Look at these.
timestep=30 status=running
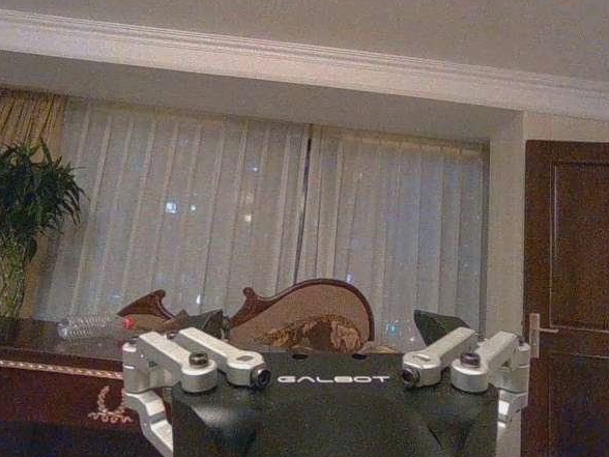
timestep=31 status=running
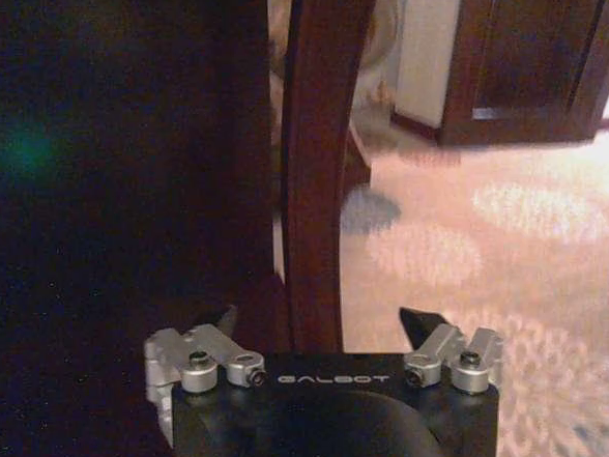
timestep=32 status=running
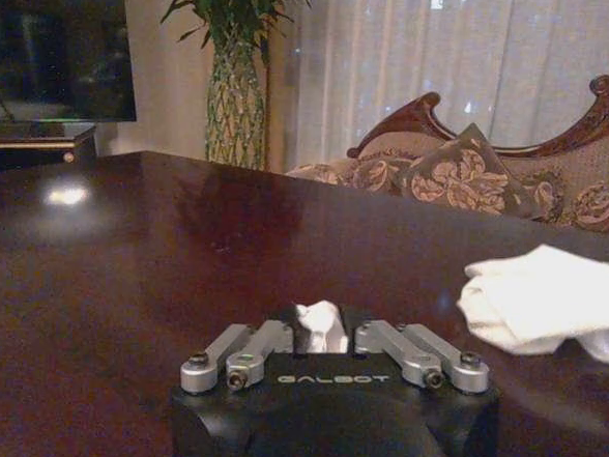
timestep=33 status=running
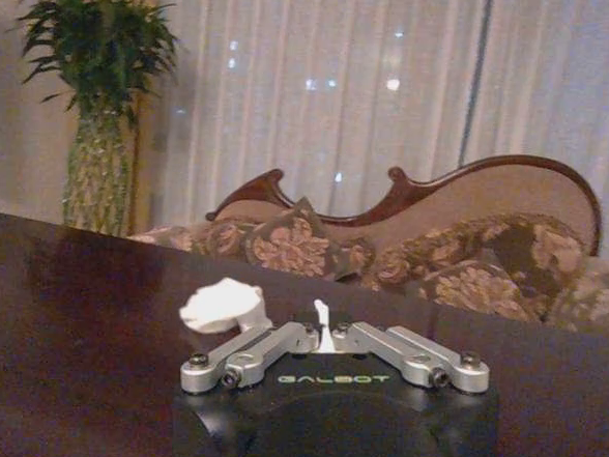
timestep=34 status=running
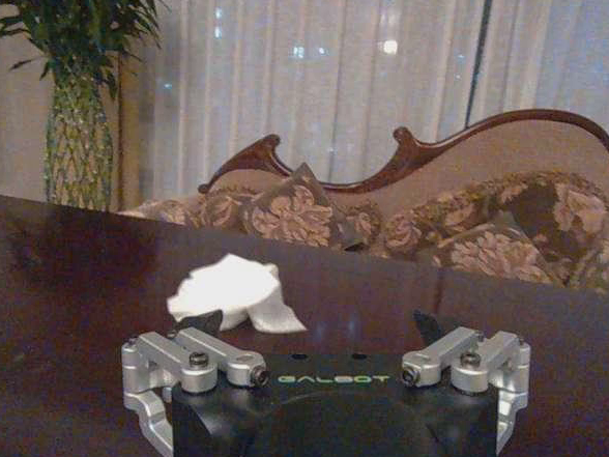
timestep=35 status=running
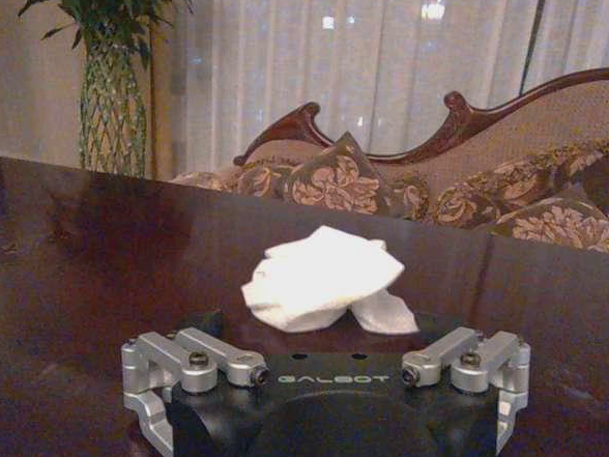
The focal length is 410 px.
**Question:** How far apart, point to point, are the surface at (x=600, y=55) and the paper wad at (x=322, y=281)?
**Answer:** about 2.28 m

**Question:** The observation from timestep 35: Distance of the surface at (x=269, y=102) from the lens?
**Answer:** about 2.41 m

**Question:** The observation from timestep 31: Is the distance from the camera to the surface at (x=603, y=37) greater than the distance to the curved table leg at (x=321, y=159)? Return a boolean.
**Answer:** true

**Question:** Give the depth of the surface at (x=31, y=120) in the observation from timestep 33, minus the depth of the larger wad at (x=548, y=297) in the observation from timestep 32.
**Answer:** 2.37 m

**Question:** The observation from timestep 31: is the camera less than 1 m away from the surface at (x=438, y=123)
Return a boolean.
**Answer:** false

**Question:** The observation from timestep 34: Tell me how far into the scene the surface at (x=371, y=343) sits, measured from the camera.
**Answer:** about 0.30 m

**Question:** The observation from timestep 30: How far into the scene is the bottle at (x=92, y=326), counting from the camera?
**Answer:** about 1.12 m

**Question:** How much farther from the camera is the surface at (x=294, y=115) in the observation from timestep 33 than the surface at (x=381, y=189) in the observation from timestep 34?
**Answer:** 0.80 m

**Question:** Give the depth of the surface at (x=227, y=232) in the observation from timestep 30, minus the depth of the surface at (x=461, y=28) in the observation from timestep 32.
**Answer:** 1.25 m

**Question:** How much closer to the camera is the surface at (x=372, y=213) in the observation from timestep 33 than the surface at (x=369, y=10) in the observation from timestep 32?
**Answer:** 0.40 m

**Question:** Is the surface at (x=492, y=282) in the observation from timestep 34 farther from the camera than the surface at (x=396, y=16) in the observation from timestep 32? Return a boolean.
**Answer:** false

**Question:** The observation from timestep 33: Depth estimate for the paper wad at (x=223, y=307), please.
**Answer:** about 0.40 m

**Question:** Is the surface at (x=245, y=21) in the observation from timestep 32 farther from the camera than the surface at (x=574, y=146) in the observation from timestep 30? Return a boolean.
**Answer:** false

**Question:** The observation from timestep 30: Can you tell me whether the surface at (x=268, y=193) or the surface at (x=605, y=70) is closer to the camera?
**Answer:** the surface at (x=605, y=70)

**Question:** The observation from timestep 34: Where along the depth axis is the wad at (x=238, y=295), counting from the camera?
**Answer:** about 0.28 m

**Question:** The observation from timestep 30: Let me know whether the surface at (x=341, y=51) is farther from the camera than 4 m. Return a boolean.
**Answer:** false

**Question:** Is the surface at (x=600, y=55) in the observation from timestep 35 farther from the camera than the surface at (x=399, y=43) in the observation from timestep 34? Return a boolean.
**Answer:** false

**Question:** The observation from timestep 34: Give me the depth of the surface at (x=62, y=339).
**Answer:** about 0.27 m

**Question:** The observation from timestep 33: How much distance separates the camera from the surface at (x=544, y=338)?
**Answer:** about 0.50 m

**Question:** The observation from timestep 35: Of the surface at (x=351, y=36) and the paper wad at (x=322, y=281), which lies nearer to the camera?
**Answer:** the paper wad at (x=322, y=281)

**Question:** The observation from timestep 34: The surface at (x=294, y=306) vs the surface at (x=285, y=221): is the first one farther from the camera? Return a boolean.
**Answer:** false

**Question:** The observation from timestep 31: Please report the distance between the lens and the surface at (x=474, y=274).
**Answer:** about 1.05 m

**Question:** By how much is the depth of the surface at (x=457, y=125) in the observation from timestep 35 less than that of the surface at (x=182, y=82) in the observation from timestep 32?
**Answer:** 1.17 m

